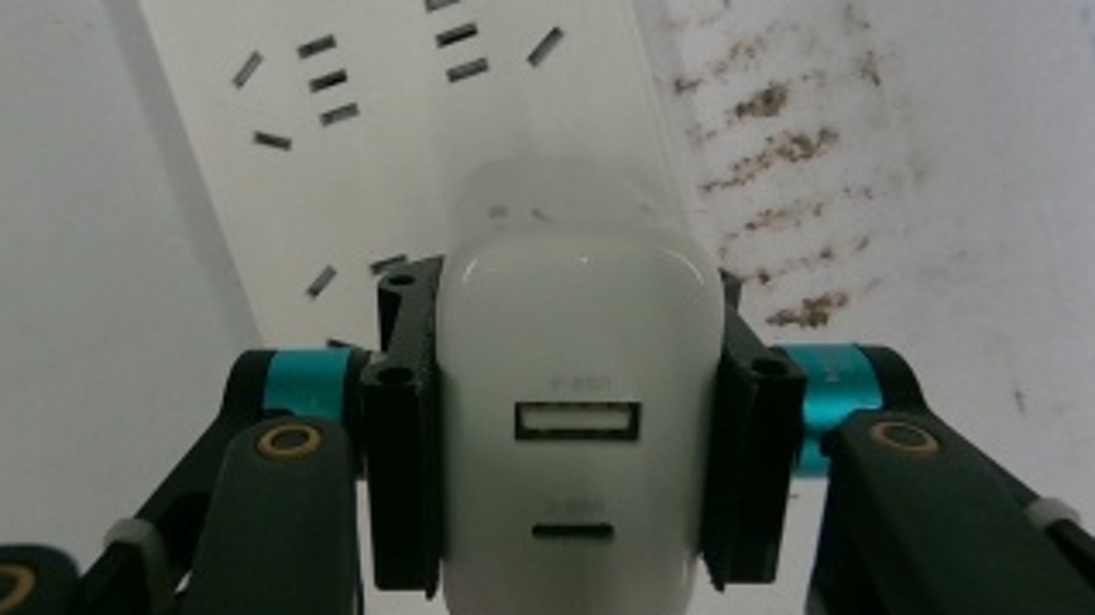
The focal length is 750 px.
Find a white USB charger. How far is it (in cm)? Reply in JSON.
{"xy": [578, 465], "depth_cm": 8.4}
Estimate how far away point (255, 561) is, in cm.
5.6
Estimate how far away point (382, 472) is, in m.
0.08
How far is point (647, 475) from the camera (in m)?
0.08
